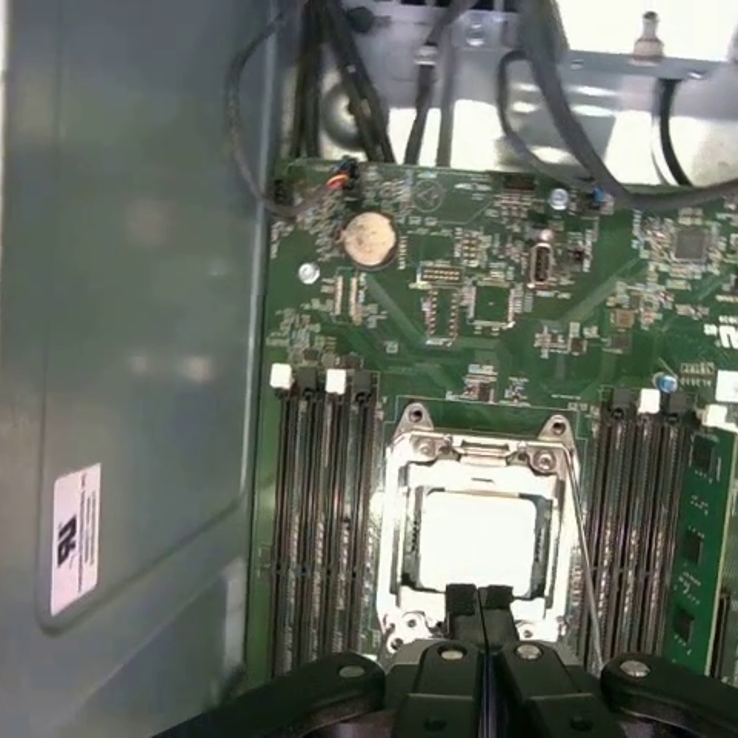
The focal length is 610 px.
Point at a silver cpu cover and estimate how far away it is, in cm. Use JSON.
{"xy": [475, 506], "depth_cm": 23.4}
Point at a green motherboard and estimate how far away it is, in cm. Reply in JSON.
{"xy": [674, 354], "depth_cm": 23.6}
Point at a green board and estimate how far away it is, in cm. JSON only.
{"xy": [695, 295], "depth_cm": 23.5}
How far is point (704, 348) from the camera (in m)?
0.236
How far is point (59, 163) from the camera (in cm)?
11.8
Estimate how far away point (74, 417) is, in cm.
13.1
